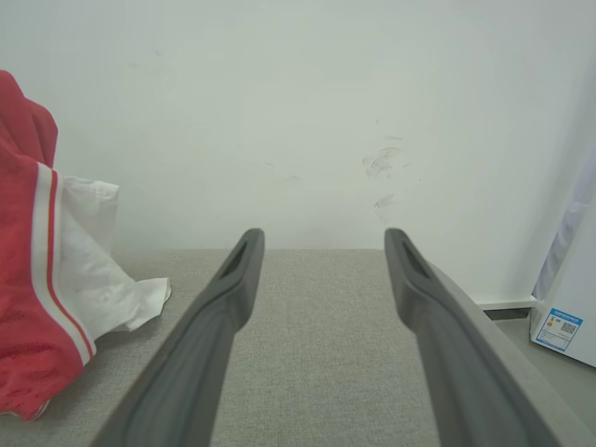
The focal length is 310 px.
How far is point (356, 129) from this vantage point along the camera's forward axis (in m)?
0.610

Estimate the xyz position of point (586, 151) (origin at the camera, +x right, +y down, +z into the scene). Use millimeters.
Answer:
(722, -181, 681)

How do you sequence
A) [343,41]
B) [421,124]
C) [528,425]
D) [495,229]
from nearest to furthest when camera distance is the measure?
[528,425]
[343,41]
[421,124]
[495,229]

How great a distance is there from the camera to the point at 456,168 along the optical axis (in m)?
0.667

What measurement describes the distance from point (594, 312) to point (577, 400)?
210 millimetres

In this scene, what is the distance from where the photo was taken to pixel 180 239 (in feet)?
2.185

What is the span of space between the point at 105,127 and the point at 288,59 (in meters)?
0.354

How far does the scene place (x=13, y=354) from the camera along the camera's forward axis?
20.7cm

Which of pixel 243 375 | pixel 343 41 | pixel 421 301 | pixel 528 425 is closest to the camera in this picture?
pixel 528 425

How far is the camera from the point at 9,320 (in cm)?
20.5

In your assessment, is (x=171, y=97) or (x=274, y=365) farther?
(x=171, y=97)

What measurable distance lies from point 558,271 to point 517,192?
0.268m

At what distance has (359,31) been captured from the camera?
1.768ft

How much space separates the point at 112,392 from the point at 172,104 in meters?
0.478

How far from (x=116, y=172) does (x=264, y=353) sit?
1.624ft

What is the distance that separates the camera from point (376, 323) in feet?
1.086

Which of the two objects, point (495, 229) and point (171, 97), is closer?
point (171, 97)

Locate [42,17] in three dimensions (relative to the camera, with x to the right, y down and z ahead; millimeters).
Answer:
(-414, -334, 492)

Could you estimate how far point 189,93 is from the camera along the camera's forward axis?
555 mm

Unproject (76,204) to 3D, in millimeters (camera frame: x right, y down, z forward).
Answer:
(-177, -15, 251)

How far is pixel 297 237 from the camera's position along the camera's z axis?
0.693m

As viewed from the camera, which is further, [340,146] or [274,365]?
[340,146]

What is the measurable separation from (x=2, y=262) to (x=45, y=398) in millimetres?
95
